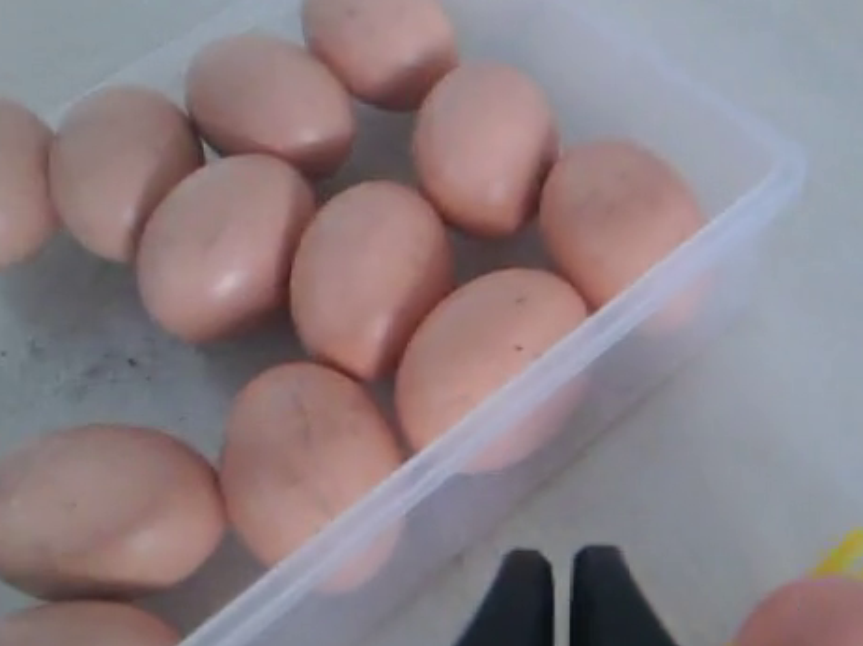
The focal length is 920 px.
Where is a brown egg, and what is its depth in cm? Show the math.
Pixel: (94, 510)
Endpoints: (99, 426), (99, 596)
Apparent size = 596 - 426 = 170 px
Actual size ~ 3.9 cm
Depth = focal length * actual size / apparent size = 920 * 3.9 / 170 = 21.1 cm
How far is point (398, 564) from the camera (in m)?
0.216
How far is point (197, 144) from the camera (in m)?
0.270
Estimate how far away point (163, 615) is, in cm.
23.2
